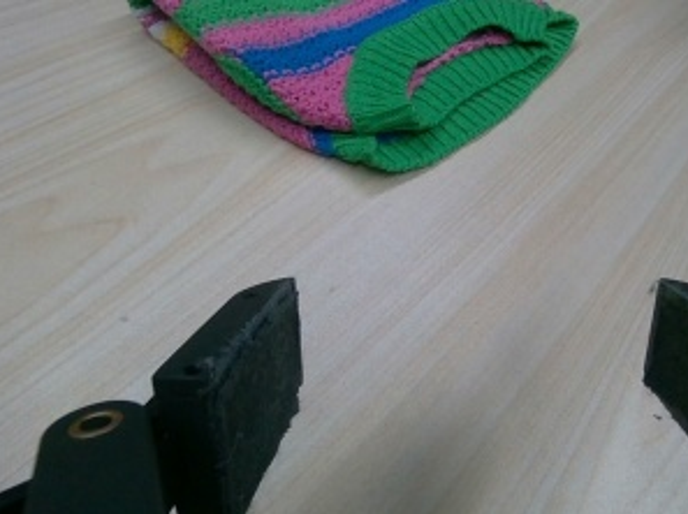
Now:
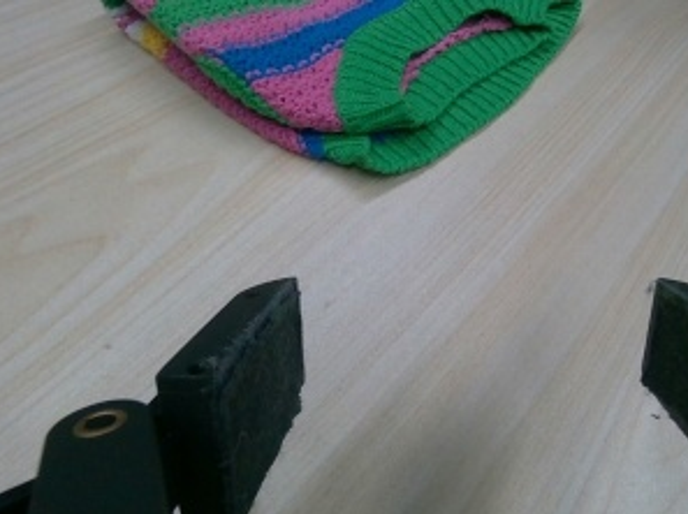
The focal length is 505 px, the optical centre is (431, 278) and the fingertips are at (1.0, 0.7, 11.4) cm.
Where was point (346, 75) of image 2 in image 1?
[356, 79]
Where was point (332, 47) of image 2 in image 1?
[344, 53]
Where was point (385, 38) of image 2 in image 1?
[394, 46]
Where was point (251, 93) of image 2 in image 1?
[267, 91]
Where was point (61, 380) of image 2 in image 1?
[79, 348]
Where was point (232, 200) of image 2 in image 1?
[245, 190]
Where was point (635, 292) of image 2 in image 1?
[621, 290]
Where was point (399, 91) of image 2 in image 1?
[405, 96]
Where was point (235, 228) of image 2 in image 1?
[247, 215]
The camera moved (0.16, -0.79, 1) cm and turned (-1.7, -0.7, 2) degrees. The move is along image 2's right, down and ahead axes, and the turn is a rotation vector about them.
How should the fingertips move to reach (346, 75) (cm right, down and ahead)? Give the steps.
Same point in image 1: (356, 79)
Lens distortion: small
With the camera's turn undone = (356, 79) rotated by (1.7, 0.7, -2) degrees = (354, 65)
Parallax in y = 65 - 75 = -10 px
Pixels from centre = 65 - 278 = -213 px
Depth = (focal length × move down - pixels from centre × move ahead) / parallax = (505 × (-0.79) - (-213) × 1) / (-10) = (-398.95 - (-213)) / (-10) = -185.95 / (-10) = 18.6 cm
Right of the camera = (x - centre x) × depth / focal length = (346 - 431) × 18.6 / 505 = -3.1 cm
Down from the camera = (y - centre y) × depth / focal length = (75 - 278) × 18.6 / 505 = -7.5 cm
Offset = (right, down, depth) - fingertips = (-3.1, -7.5, 18.6) - (1.0, 0.7, 11.4) = (-4.1, -8.2, 7.2) cm
Would closing now pinch that exact spot? no
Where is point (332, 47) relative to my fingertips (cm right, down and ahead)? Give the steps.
Same point in image 1: (344, 53)
Lens distortion: small, but the point shifts too little to triangulate reliably
Depth by eye ≈ 18.1 cm
Right of the camera = (x - centre x) × depth / focal length = (332 - 431) × 18.1 / 505 = -3.5 cm
Down from the camera = (y - centre y) × depth / focal length = (47 - 278) × 18.1 / 505 = -8.3 cm
Offset = (right, down, depth) - fingertips = (-3.5, -8.3, 18.1) - (1.0, 0.7, 11.4) = (-4.5, -9.0, 6.7) cm
Would closing now pinch that exact spot? no
